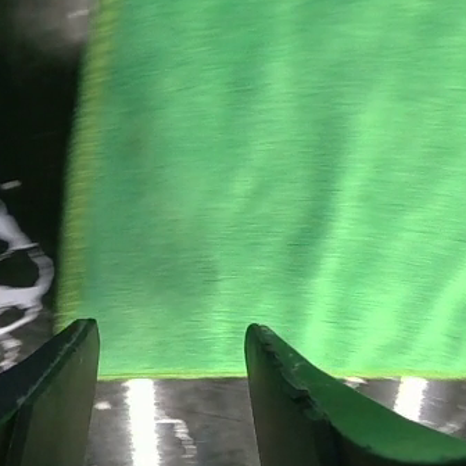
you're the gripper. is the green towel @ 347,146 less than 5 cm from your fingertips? no
